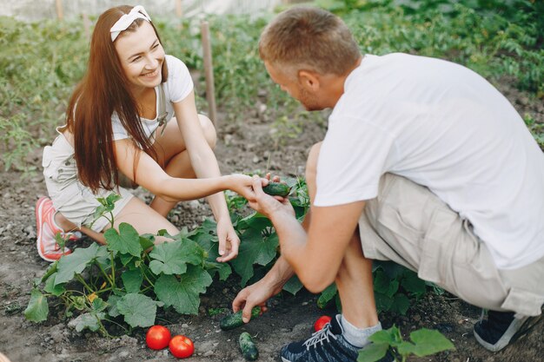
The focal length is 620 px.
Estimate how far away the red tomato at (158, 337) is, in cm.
274.0
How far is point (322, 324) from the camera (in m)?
2.80
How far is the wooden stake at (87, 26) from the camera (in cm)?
638.7
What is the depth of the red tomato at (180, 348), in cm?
266.8
